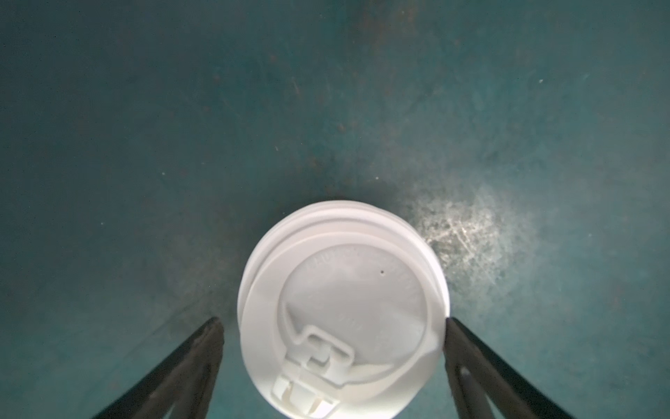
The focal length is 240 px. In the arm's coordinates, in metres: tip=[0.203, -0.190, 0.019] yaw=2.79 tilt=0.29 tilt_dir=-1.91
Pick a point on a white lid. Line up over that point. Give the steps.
White lid: pixel (343, 299)
Where the gripper would land: (332, 336)
Gap right in the image ≈ 0.005 m
Gap up in the image ≈ 0.019 m
Image right, in the arm's axes = (cos(yaw), sin(yaw)) = (cos(2.79), sin(2.79)) = (-0.939, 0.344)
Image up, in the arm's axes = (-sin(yaw), cos(yaw)) = (-0.344, -0.939)
Move = gap right × image right + gap up × image up = 0.005 × (-0.939, 0.344) + 0.019 × (-0.344, -0.939) = (-0.011, -0.016) m
Target = tip + move = (0.203, -0.190) + (-0.011, -0.016) = (0.192, -0.206) m
Length of the move = √((-0.011)² + (-0.016)²) = 0.019 m
Lined up to begin with (within 0.02 m)? 0.019 < 0.02, so yes
